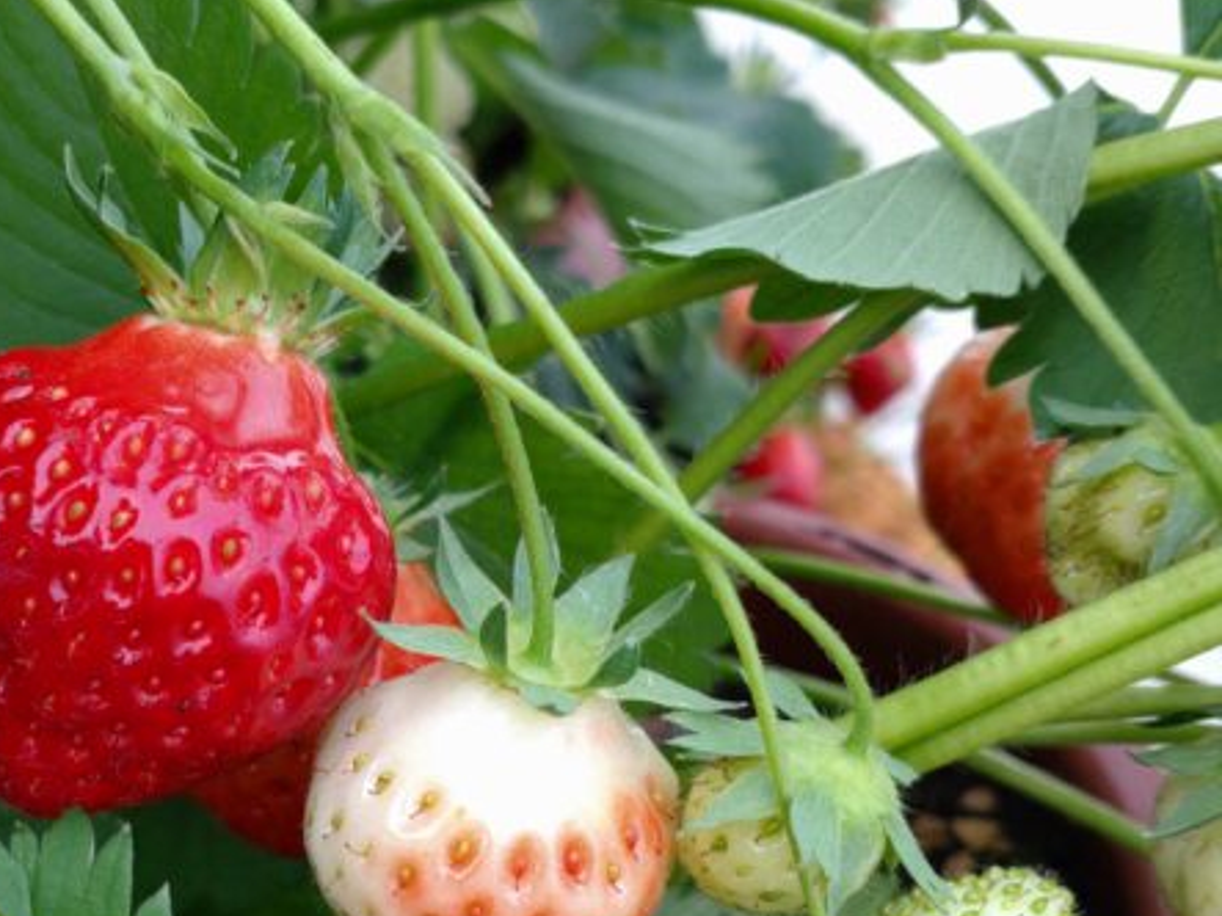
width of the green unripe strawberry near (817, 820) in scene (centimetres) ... 1.7
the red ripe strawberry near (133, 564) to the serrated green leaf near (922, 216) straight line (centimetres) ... 7.9
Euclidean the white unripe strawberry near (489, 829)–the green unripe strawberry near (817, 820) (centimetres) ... 2.6
